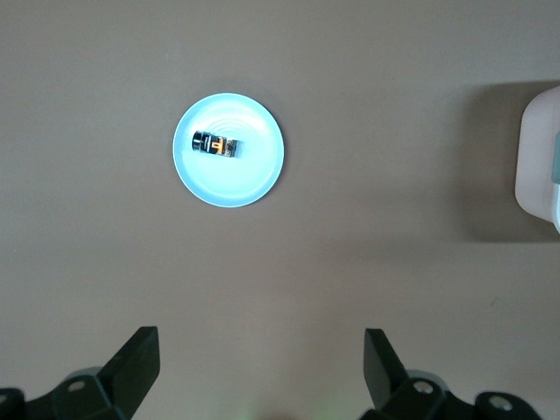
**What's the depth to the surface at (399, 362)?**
Around 11.9 centimeters.

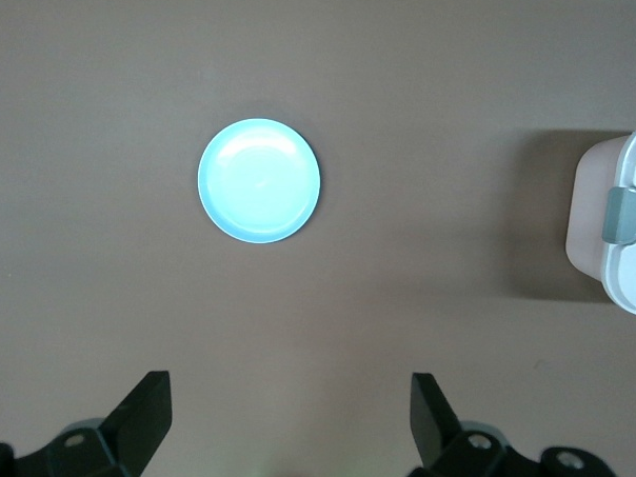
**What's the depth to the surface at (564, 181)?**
Around 60.3 centimeters.

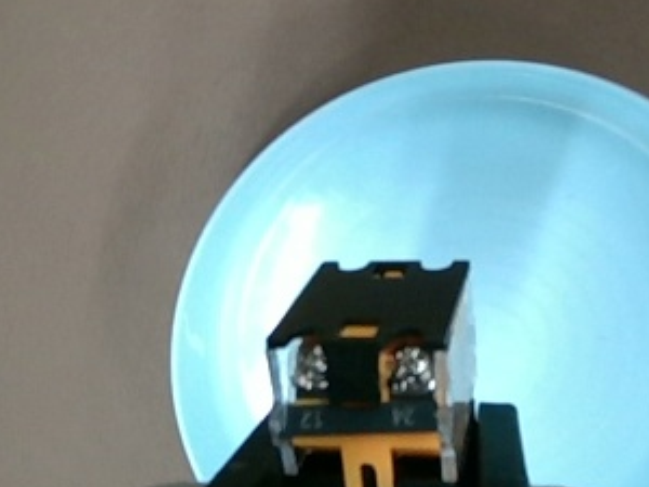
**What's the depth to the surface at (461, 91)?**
Around 23.1 centimeters.

